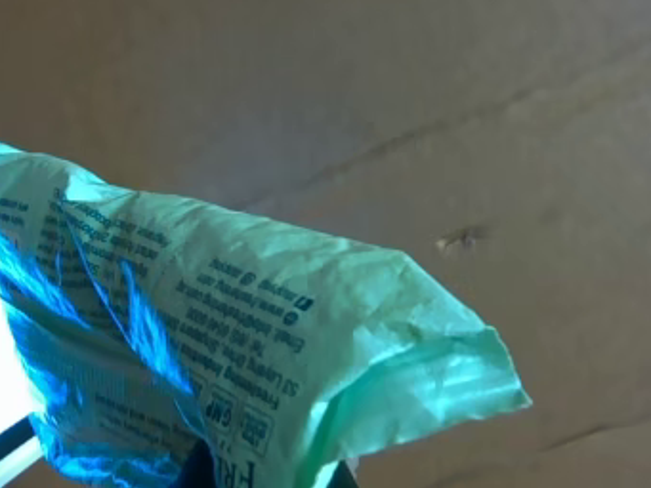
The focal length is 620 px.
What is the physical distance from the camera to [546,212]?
0.245 metres

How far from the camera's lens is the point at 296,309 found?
0.077 metres

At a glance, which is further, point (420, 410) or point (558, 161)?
point (558, 161)

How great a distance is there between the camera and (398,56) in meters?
0.239

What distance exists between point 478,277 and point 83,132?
170 mm

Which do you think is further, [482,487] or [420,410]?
[482,487]

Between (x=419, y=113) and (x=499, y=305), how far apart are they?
8.3 cm

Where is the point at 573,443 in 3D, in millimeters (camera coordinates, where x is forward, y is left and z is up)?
(259, -101, -82)

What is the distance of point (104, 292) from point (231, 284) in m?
0.024

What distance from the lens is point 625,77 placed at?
23.6 cm

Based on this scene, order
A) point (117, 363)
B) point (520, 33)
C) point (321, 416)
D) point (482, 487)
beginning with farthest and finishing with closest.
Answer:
point (482, 487)
point (520, 33)
point (117, 363)
point (321, 416)

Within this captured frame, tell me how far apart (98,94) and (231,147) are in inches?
2.31

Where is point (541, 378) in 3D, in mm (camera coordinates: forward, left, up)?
(255, -87, -54)

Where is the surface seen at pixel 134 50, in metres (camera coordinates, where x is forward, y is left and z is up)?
(0.243, 0.076, 0.077)

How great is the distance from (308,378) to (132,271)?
0.033 m

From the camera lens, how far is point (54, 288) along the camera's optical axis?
3.85 inches

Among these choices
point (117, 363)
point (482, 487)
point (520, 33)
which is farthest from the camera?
point (482, 487)

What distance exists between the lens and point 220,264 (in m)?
0.084

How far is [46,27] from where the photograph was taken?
24.3 cm

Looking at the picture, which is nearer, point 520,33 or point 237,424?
point 237,424

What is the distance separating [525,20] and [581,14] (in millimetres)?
20

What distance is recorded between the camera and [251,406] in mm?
74

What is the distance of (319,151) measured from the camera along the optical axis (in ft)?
0.805
